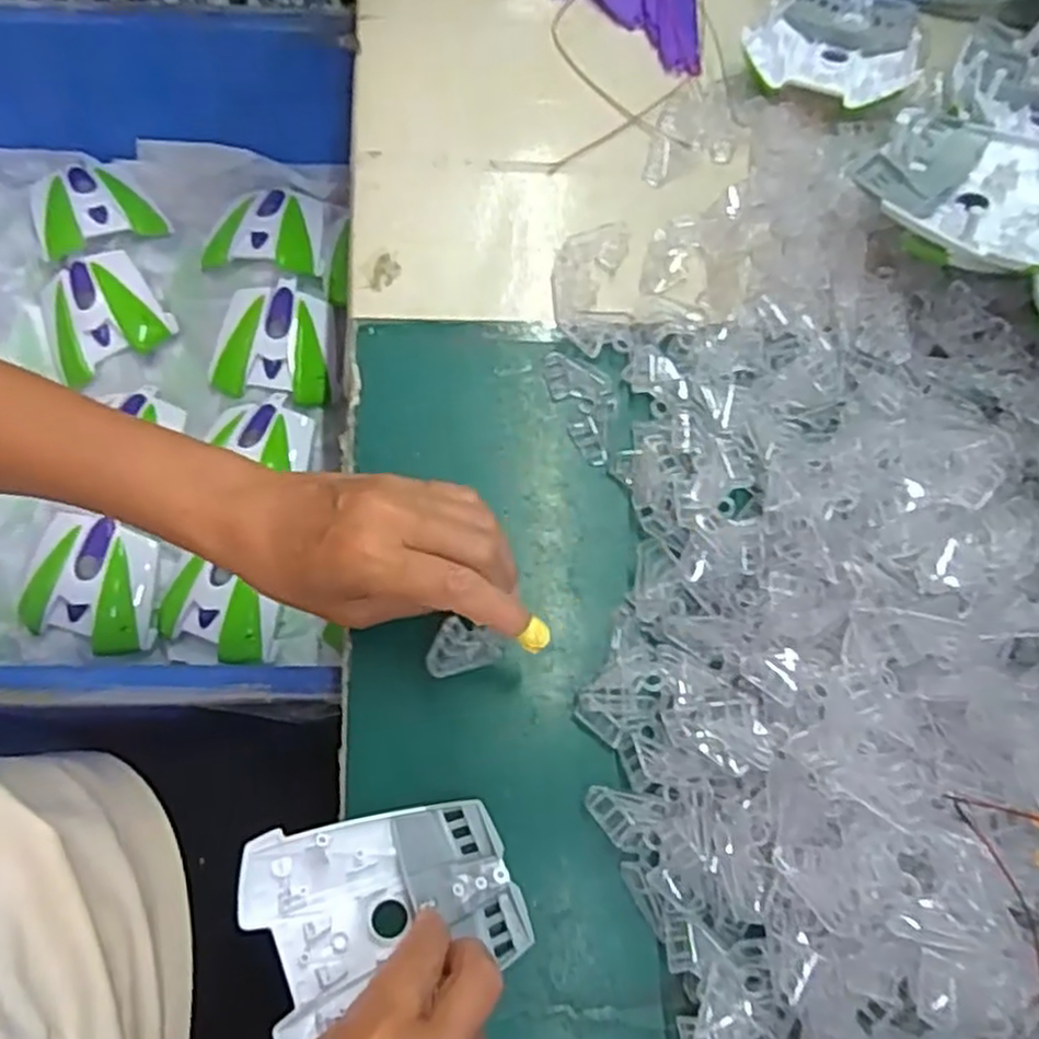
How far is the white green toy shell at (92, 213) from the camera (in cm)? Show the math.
Opposite edges: (41, 250), (167, 220)
Actual size ≈ 10.4 cm
Size in pixels = sqrt((167 - 41)^2 + (250 - 220)^2) = 130 px
Focal length ≈ 800 px
Depth = focal length * actual size / size in pixels = 800 * 10.4 / 130 = 64.0 cm
